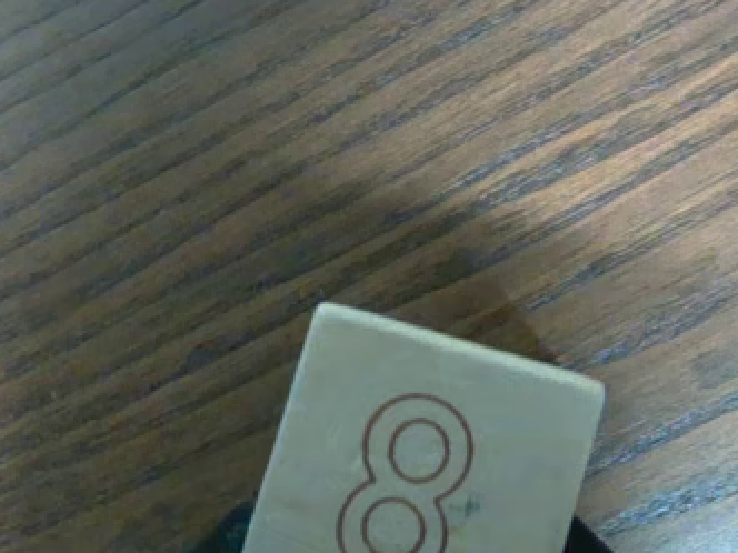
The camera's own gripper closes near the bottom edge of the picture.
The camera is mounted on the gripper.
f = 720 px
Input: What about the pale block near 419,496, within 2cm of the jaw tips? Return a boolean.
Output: False
